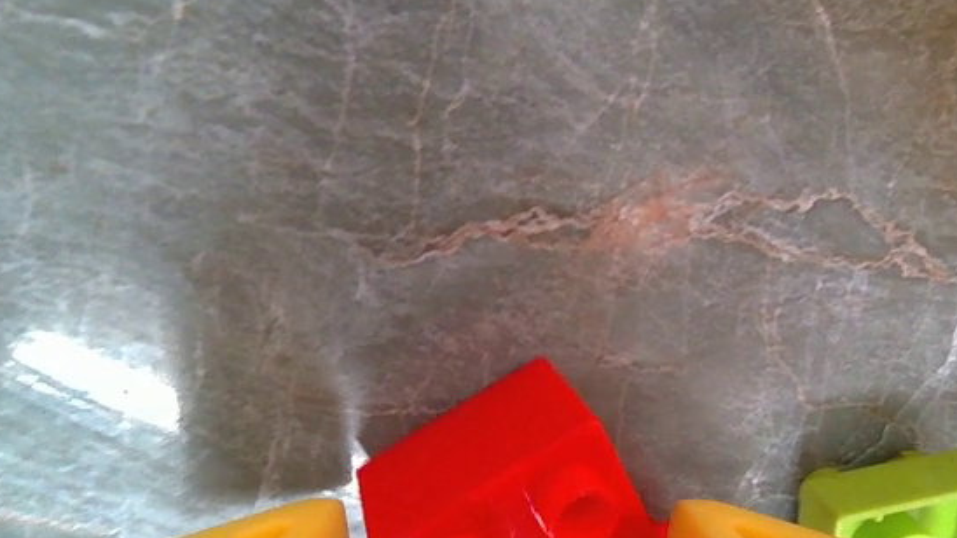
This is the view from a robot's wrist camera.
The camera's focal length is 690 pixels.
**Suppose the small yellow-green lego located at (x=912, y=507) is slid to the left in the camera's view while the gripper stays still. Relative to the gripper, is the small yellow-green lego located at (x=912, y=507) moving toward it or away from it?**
toward it

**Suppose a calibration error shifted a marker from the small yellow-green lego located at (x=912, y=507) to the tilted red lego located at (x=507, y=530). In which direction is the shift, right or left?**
left

